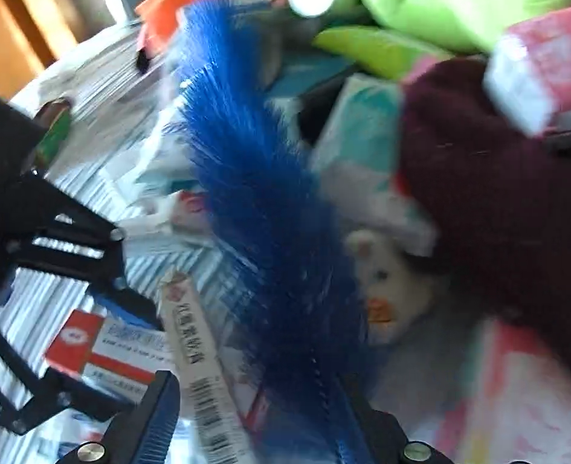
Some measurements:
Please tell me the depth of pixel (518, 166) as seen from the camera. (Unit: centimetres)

about 14.4cm

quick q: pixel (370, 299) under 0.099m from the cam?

no

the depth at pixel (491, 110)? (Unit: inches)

about 6.6in

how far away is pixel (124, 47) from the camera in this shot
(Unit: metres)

about 0.581m

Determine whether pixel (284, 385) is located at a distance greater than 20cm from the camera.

no

